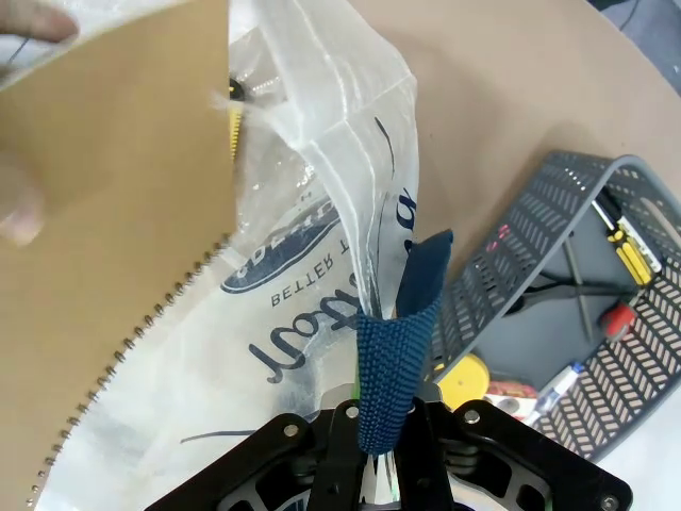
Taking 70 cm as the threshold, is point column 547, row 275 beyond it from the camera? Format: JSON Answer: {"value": false}
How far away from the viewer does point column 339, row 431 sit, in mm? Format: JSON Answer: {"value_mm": 92}
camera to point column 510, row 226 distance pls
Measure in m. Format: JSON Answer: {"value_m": 0.317}
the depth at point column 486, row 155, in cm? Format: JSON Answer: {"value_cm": 33.4}
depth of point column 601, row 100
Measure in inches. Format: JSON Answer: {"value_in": 11.6}
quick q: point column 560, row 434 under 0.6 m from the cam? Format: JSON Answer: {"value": true}
